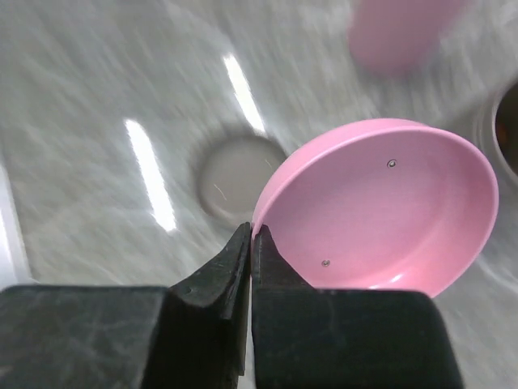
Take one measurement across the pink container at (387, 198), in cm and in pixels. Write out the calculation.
Physical size ≈ 10.5 cm
Edge pixels: (261, 195), (496, 214)
Size in the image = √((496 - 261)² + (214 - 195)²) = 236 px
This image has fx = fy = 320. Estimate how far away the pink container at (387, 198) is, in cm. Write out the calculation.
Depth = focal length · physical size / size in the image = 320 · 10.5 / 236 = 14.2 cm
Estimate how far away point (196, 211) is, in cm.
36.9
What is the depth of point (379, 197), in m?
0.153
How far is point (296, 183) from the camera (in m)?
0.136
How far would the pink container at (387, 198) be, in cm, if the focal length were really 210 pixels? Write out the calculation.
Depth = focal length · physical size / size in the image = 210 · 10.5 / 236 = 9.3 cm
